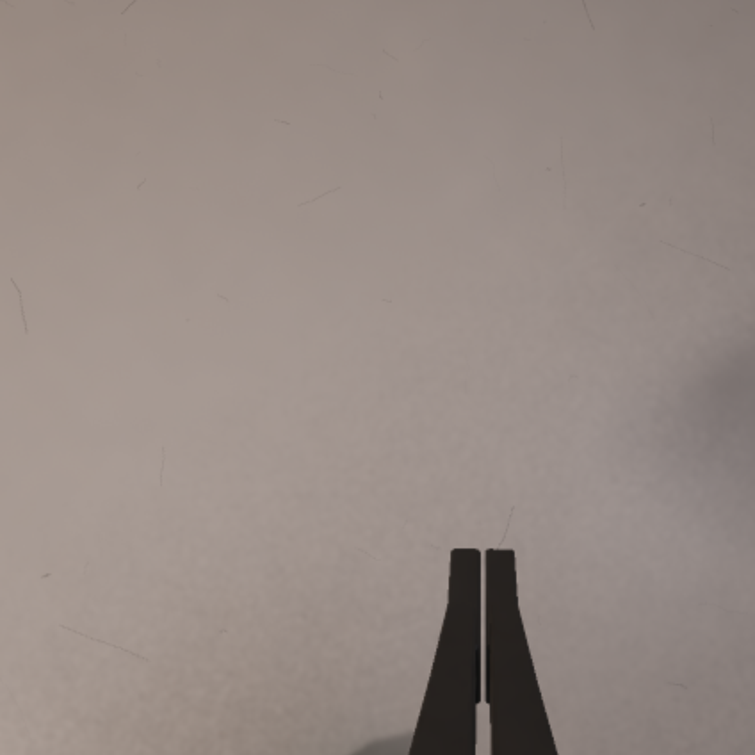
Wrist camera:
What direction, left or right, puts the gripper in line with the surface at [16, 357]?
Left.
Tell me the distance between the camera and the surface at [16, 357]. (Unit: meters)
0.213 metres.
